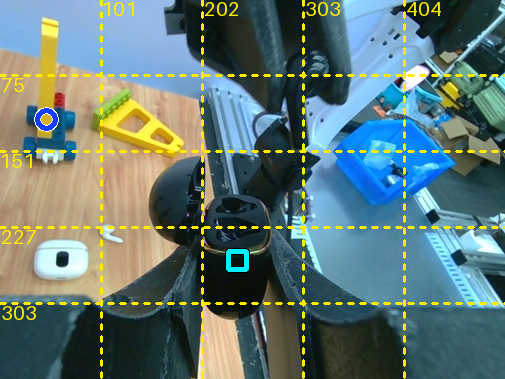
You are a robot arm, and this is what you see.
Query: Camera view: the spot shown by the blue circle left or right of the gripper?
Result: left
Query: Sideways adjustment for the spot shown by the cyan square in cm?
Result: right 0.1
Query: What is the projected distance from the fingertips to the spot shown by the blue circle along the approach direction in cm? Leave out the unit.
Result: 24.9
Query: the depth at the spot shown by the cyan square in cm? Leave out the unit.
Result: 10.1
